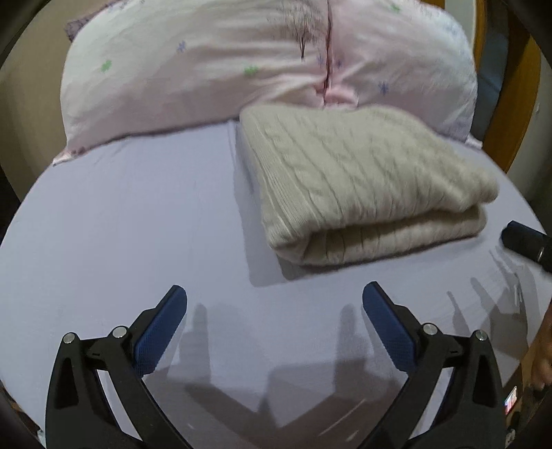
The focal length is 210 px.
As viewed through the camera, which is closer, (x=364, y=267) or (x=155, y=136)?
(x=364, y=267)

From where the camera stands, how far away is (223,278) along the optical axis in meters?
0.131

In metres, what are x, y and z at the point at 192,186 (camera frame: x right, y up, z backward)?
(-0.078, 0.036, -0.187)

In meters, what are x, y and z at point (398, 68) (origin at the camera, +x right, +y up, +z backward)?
(0.223, 0.286, -0.257)

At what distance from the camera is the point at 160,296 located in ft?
0.391

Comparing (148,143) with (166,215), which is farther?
(148,143)

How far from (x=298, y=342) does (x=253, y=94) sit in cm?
31.7

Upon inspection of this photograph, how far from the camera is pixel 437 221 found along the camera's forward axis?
0.138m

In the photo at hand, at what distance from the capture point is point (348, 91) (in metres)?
0.305

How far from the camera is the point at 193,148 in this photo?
23.6 centimetres

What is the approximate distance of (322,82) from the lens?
30.8 centimetres

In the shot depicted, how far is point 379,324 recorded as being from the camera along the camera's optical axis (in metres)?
0.085

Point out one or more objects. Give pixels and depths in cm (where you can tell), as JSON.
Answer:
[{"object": "beige cable-knit sweater", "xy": [362, 180]}, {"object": "lilac bed sheet", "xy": [131, 214], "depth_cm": 16.3}]

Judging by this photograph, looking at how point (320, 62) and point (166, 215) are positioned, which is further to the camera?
point (320, 62)

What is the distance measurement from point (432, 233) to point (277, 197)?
12.8 centimetres

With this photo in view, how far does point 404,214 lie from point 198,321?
5.87 inches

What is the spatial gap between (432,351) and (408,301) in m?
0.080

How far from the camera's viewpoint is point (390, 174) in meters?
0.118
